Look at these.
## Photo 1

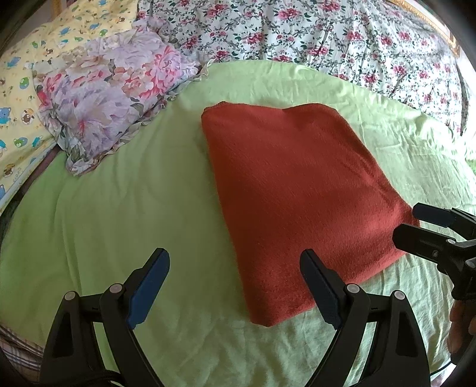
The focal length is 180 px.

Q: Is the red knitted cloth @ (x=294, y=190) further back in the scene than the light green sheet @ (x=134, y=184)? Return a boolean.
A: False
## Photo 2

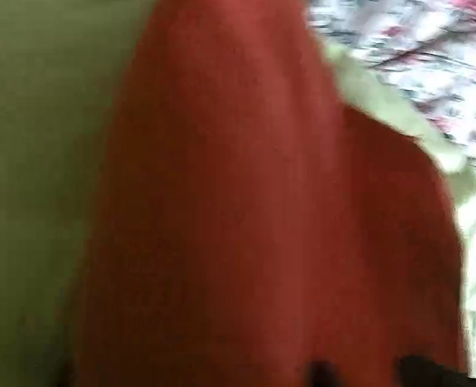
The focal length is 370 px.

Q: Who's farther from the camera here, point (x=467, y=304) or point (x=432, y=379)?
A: Point (x=467, y=304)
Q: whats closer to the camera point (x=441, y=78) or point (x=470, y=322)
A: Point (x=441, y=78)
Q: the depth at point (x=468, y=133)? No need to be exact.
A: About 31 cm
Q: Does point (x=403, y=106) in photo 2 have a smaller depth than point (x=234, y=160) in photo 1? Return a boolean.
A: False
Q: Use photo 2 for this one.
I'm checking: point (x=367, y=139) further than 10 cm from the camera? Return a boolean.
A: True
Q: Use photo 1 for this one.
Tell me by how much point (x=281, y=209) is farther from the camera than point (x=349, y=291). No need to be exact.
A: About 10 cm
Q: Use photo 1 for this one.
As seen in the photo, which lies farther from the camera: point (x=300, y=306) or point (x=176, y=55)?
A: Point (x=176, y=55)
